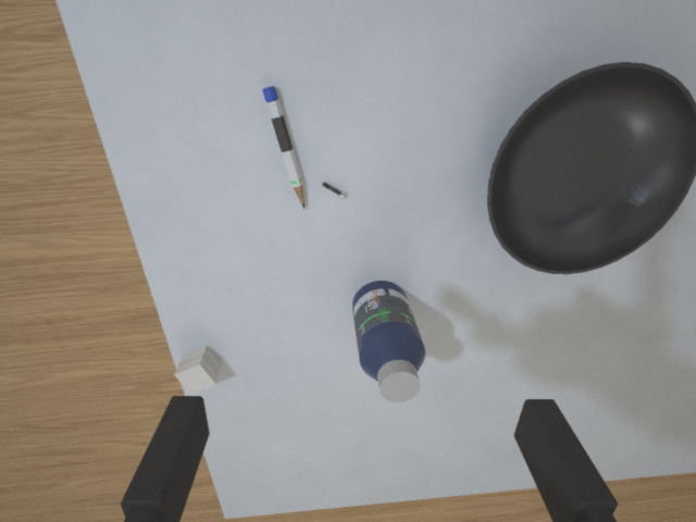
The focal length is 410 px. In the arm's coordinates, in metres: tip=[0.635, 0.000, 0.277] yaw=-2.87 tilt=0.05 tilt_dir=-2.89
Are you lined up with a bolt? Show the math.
Bolt: at (333, 189)
Where the gripper would land: (334, 185)
Gap right in the image ~ -0.002 m
Gap up in the image ~ -0.003 m
Image right, in the arm's axes = (cos(yaw), sin(yaw)) = (cos(-2.87), sin(-2.87)) = (-0.963, -0.268)
Image up, in the arm's axes = (-sin(yaw), cos(yaw)) = (0.268, -0.963)
Move = gap right * image right + gap up * image up = -0.002 * (-0.963, -0.268) + (-0.003) * (0.268, -0.963) = (0.001, 0.003) m
Target = tip + move = (0.635, 0.000) + (0.001, 0.003) = (0.636, 0.003) m
Length of the move = sqrt(0.001**2 + 0.003**2) = 0.003 m
Lined up (within 0.02 m)? 0.003 < 0.02, so yes
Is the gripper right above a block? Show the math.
Block: at (198, 370)
Where the gripper would land: (334, 185)
Gap right in the image ~ -0.127 m
Gap up in the image ~ -0.171 m
Image right, in the arm's axes = (cos(yaw), sin(yaw)) = (cos(-2.87), sin(-2.87)) = (-0.963, -0.268)
Image up, in the arm's axes = (-sin(yaw), cos(yaw)) = (0.268, -0.963)
Move = gap right * image right + gap up * image up = -0.127 * (-0.963, -0.268) + (-0.171) * (0.268, -0.963) = (0.076, 0.199) m
Target = tip + move = (0.635, 0.000) + (0.076, 0.199) = (0.711, 0.199) m
Length of the move = sqrt(0.076**2 + 0.199**2) = 0.213 m
Lined up (within 0.02 m)? 0.213 >= 0.02, so no
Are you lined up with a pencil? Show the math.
Pencil: at (284, 140)
Where the gripper would land: (334, 185)
Gap right in the image ~ -0.040 m
Gap up in the image ~ 0.037 m
Image right, in the arm's axes = (cos(yaw), sin(yaw)) = (cos(-2.87), sin(-2.87)) = (-0.963, -0.268)
Image up, in the arm's axes = (-sin(yaw), cos(yaw)) = (0.268, -0.963)
Move = gap right * image right + gap up * image up = -0.040 * (-0.963, -0.268) + 0.037 * (0.268, -0.963) = (0.048, -0.025) m
Target = tip + move = (0.635, 0.000) + (0.048, -0.025) = (0.683, -0.025) m
Length of the move = sqrt(0.048**2 + (-0.025)**2) = 0.054 m
Lined up (within 0.02 m)? 0.054 >= 0.02, so no
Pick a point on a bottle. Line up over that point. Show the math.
Bottle: at (388, 339)
Where the gripper would land: (334, 185)
Gap right in the image ~ 0.040 m
Gap up in the image ~ -0.096 m
Image right, in the arm's axes = (cos(yaw), sin(yaw)) = (cos(-2.87), sin(-2.87)) = (-0.963, -0.268)
Image up, in the arm's axes = (-sin(yaw), cos(yaw)) = (0.268, -0.963)
Move = gap right * image right + gap up * image up = 0.040 * (-0.963, -0.268) + (-0.096) * (0.268, -0.963) = (-0.064, 0.082) m
Target = tip + move = (0.635, 0.000) + (-0.064, 0.082) = (0.571, 0.082) m
Length of the move = sqrt((-0.064)**2 + 0.082**2) = 0.104 m
Lined up already (within 0.02 m)? 0.104 >= 0.02, so no
